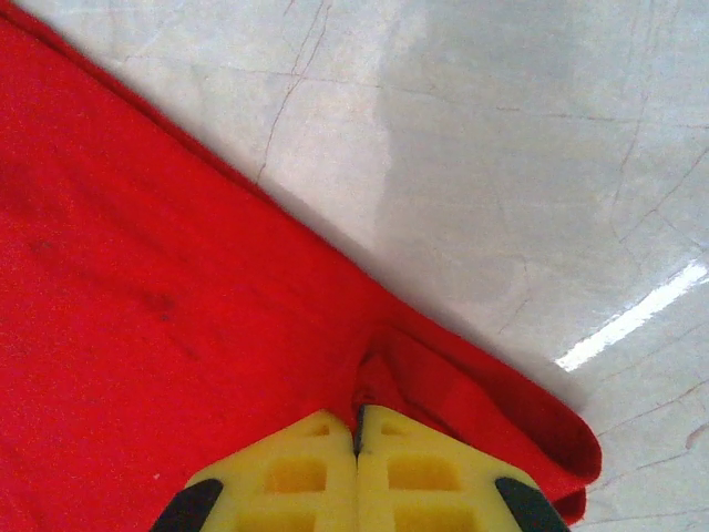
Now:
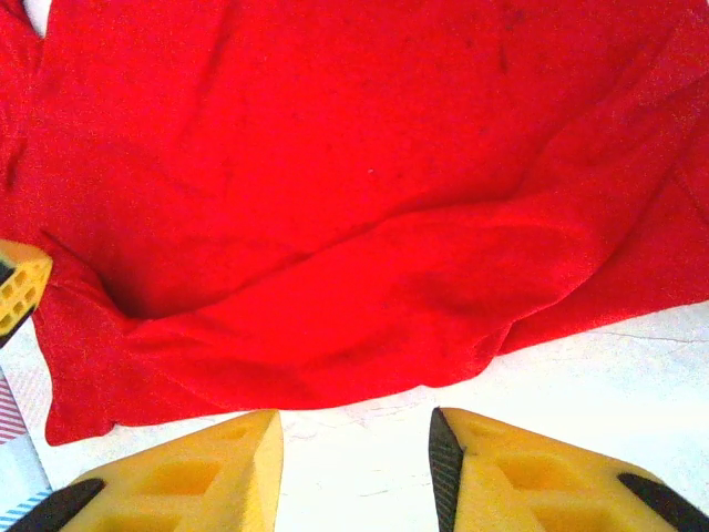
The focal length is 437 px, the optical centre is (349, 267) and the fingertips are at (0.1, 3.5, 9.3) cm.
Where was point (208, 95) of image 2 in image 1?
out of view
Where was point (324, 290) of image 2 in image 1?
out of view
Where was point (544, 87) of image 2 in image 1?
[239, 365]
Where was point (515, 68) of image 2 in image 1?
[203, 354]
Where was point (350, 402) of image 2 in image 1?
out of view
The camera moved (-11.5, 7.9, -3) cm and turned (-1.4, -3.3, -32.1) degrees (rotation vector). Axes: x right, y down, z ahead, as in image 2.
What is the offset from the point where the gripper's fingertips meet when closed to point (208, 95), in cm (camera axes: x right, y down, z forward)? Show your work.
Match in image 1: out of view, so can't triangulate
Depth ≈ 26.4 cm
Right of the camera = (x - centre x) × depth / focal length = (208 - 349) × 26.4 / 437 = -8.5 cm
Down from the camera = (y - centre y) × depth / focal length = (95 - 267) × 26.4 / 437 = -10.4 cm
Offset = (right, down, depth) - fingertips = (-8.5, -10.4, 26.4) - (0.1, 3.5, 9.3) = (-8.6, -13.9, 17.1) cm
Would the fingertips close on that exact spot? no
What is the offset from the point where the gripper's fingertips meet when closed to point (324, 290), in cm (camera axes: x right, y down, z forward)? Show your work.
Match in image 1: out of view, so can't triangulate
Depth ≈ 24.9 cm
Right of the camera = (x - centre x) × depth / focal length = (324 - 349) × 24.9 / 437 = -1.4 cm
Down from the camera = (y - centre y) × depth / focal length = (290 - 267) × 24.9 / 437 = 1.3 cm
Offset = (right, down, depth) - fingertips = (-1.4, 1.3, 24.9) - (0.1, 3.5, 9.3) = (-1.5, -2.2, 15.6) cm
Would the fingertips close on that exact spot? no
